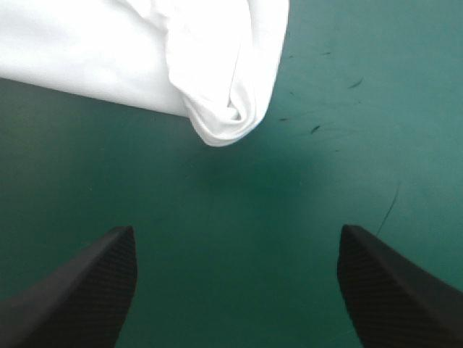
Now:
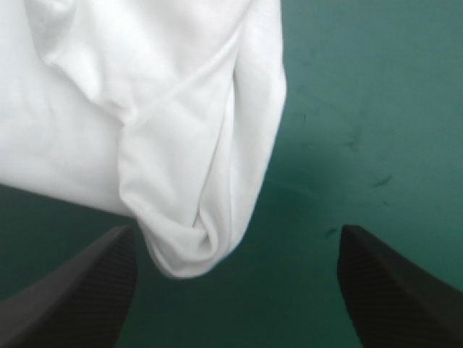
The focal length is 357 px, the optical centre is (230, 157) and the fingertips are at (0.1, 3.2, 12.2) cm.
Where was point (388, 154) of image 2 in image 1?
[358, 60]
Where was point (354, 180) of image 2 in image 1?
[332, 83]
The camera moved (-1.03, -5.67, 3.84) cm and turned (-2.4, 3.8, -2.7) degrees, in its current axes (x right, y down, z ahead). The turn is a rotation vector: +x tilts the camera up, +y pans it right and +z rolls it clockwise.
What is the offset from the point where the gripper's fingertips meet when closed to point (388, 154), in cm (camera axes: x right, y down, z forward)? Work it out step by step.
Same point in image 1: (358, 60)
Lens distortion: small
Corrected for the turn = (358, 60) rotated by (2.4, -3.8, 2.7) degrees = (338, 52)
Shift in y = 52 - 154 = -102 px
Pixels from centre = 52 - 157 = -105 px
Depth = (focal length * move down - pixels from centre * move ahead) / shift = (357 * (-5.67) - (-105) * 3.84) / (-102) = (-2024.19 - (-403.2)) / (-102) = -1620.99 / (-102) = 15.9 cm
Right of the camera = (x - centre x) * depth / focal length = (388 - 230) * 15.9 / 357 = 7.0 cm
Down from the camera = (y - centre y) * depth / focal length = (154 - 157) * 15.9 / 357 = -0.1 cm
From the fingertips = (right, down, depth) - fingertips = (7.0, -0.1, 15.9) - (0.1, 3.2, 12.2) = (6.9, -3.3, 3.7) cm
Between the fingers? no
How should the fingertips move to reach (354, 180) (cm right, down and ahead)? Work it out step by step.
Same point in image 1: (332, 83)
Lens distortion: small
Corrected for the turn = (332, 83) rotated by (2.4, -3.8, 2.7) degrees = (311, 73)
Shift in y = 73 - 180 = -107 px
Pixels from centre = 73 - 157 = -84 px
Depth = (focal length * move down - pixels from centre * move ahead) / shift = (357 * (-5.67) - (-84) * 3.84) / (-107) = (-2024.19 - (-322.56)) / (-107) = -1701.63 / (-107) = 15.9 cm
Right of the camera = (x - centre x) * depth / focal length = (354 - 230) * 15.9 / 357 = 5.5 cm
Down from the camera = (y - centre y) * depth / focal length = (180 - 157) * 15.9 / 357 = 1.0 cm
From the fingertips = (right, down, depth) - fingertips = (5.5, 1.0, 15.9) - (0.1, 3.2, 12.2) = (5.4, -2.2, 3.7) cm
Between the fingers? no
